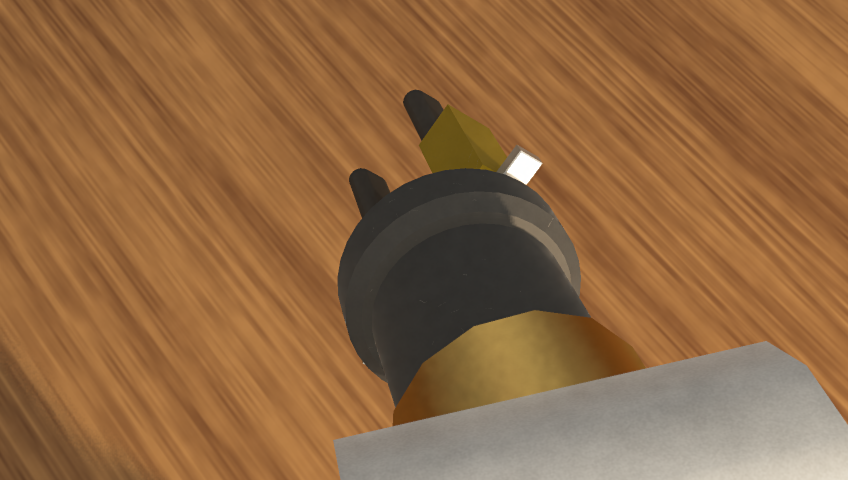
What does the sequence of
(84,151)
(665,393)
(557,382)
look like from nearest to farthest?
(665,393) < (557,382) < (84,151)

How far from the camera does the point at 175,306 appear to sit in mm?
778

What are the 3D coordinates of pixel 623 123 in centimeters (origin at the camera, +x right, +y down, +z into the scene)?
(13.8, -8.0, 84.0)

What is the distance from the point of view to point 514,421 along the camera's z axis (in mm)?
290

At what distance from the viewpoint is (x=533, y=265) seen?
1.259 ft

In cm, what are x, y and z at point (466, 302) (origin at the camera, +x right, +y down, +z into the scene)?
(1.3, 1.9, 36.4)

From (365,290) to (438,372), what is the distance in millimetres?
77

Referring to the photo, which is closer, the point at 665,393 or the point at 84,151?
the point at 665,393

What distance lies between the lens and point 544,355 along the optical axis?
327 millimetres

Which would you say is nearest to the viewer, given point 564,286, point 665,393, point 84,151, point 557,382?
point 665,393

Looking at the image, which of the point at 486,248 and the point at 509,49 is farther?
the point at 509,49

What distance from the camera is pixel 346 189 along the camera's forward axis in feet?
2.682

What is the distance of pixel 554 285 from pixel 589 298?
40.5cm

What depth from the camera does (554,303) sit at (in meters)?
0.364

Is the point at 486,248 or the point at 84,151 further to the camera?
the point at 84,151

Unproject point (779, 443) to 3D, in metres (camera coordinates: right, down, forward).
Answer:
(0.079, 0.045, 0.271)

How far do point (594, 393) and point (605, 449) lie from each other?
25 mm

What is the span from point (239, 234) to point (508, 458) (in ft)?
1.794

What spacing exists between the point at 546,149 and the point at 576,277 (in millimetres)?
411

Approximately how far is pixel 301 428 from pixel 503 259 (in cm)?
38.4

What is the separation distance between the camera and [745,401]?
0.282 metres

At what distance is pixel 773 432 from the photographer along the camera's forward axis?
0.899 feet

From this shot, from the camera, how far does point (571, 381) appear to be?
31.6 centimetres
